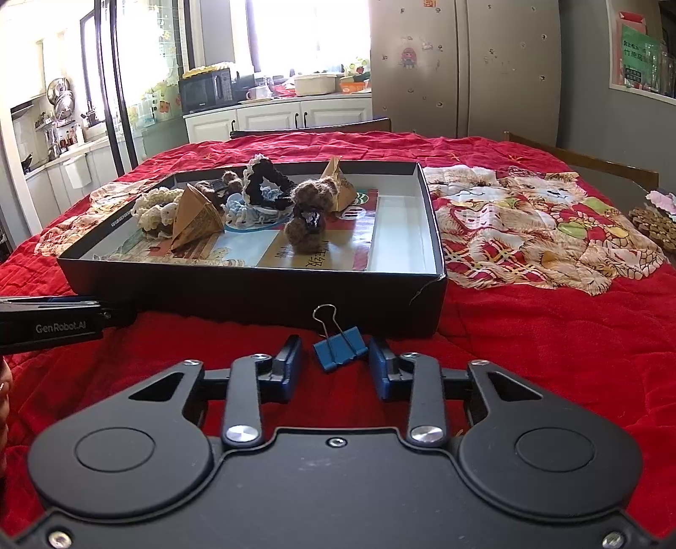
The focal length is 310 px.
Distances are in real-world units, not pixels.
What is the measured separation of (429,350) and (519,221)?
20.3cm

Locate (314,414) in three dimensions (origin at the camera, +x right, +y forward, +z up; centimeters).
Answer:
(-1.0, 13.7, -7.0)

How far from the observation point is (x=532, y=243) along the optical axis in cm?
24.5

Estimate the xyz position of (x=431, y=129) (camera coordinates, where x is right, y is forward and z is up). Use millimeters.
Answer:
(440, 1313, 633)

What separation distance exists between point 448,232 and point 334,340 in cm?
16.9

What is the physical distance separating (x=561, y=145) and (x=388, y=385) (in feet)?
5.50

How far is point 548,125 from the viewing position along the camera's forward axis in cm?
113.0

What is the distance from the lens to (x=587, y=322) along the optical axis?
0.16 metres

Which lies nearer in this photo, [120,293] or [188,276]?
[188,276]

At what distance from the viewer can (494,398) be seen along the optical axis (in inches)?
2.58

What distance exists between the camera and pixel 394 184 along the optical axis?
1.107 feet

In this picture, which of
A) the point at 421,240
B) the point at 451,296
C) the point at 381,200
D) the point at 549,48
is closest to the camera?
the point at 451,296

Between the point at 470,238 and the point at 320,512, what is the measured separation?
0.26 metres

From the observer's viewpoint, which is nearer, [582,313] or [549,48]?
[582,313]

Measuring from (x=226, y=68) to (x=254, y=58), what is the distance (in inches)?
18.83

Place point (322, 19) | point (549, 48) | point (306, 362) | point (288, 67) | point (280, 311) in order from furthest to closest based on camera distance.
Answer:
point (288, 67) > point (322, 19) > point (549, 48) > point (280, 311) > point (306, 362)

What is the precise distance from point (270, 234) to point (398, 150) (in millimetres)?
339

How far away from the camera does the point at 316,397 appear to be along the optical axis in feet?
0.48

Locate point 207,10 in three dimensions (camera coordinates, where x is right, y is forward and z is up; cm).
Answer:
(-102.9, 173.2, 204.7)

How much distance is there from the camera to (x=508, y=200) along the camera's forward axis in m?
0.33

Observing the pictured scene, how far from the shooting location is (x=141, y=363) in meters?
0.16

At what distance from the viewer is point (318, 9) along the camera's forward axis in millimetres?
1720

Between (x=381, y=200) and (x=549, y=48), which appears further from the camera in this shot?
(x=549, y=48)
